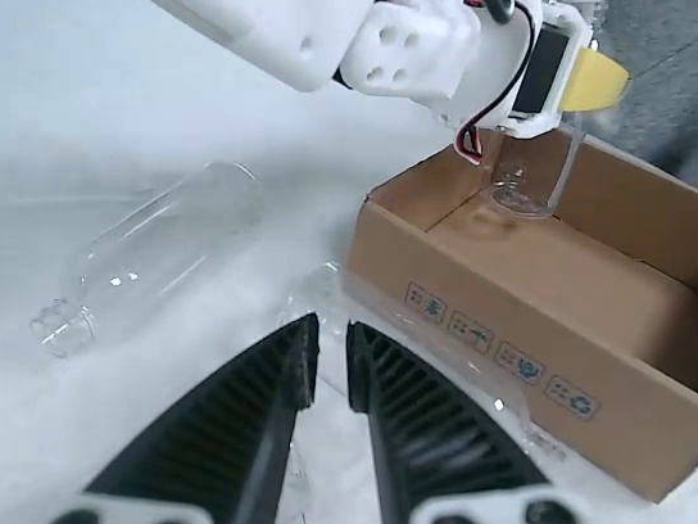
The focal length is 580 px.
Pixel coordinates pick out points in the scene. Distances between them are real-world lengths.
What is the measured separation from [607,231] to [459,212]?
0.272ft

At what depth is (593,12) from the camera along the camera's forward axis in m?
0.258

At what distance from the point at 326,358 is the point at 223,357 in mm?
43

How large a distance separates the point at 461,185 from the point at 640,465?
172 mm

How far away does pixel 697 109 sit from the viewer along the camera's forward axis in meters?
0.373

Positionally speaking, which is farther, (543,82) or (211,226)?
(211,226)

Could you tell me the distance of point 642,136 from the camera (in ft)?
1.333

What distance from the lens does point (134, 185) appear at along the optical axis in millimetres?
316

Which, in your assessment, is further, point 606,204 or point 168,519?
point 606,204

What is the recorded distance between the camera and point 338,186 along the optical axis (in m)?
0.345

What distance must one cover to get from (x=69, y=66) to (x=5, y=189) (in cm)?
14.6

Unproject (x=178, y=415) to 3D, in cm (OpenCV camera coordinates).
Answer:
(-3.0, 2.7, 10.3)

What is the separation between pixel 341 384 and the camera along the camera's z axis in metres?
0.237

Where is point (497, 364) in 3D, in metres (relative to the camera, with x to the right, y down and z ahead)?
(0.059, 0.041, 0.232)

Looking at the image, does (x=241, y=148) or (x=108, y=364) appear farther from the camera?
(x=241, y=148)

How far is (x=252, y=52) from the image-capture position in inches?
5.98

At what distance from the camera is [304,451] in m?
0.214
